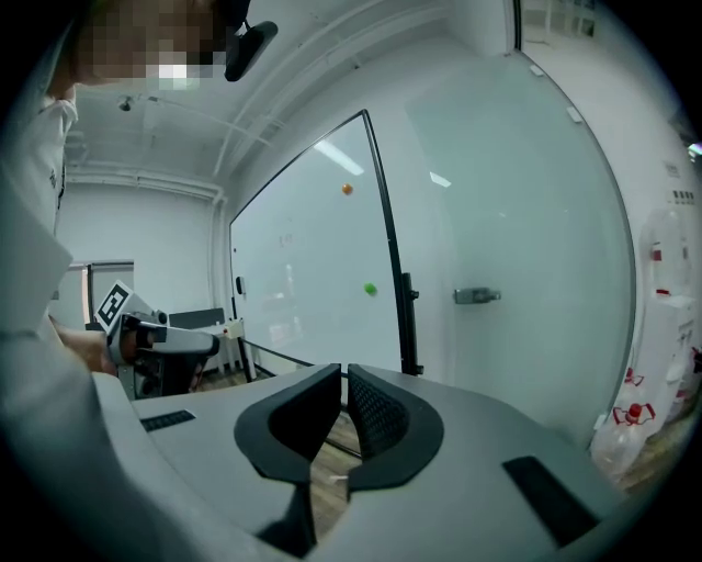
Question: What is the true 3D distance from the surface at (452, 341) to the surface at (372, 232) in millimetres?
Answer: ~762 mm

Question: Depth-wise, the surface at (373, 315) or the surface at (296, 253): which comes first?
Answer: The surface at (373, 315)

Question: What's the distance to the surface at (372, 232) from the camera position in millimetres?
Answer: ~409 mm

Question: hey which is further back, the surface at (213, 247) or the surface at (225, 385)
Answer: The surface at (213, 247)

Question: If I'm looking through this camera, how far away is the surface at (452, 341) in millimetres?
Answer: ~771 mm

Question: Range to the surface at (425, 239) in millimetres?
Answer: ~848 mm

